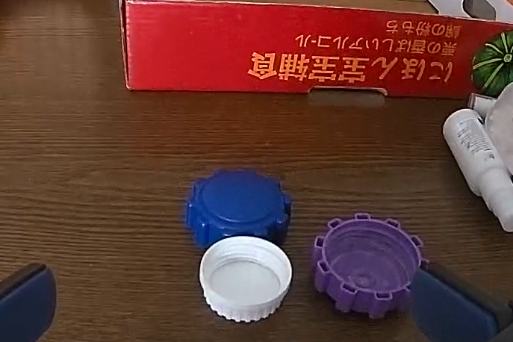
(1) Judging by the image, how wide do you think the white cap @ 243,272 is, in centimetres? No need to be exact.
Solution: The white cap @ 243,272: about 4 centimetres.
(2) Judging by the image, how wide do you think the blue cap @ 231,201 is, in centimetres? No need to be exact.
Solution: The blue cap @ 231,201: about 5 centimetres.
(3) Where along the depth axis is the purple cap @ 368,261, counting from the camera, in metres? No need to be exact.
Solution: It's roughly 0.25 metres from the lens.
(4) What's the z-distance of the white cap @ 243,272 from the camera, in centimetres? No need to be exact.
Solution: The depth is 25 centimetres.
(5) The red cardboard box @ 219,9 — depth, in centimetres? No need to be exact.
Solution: I'd estimate 36 centimetres.
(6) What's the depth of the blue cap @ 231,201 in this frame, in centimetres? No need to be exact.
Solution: Around 28 centimetres.
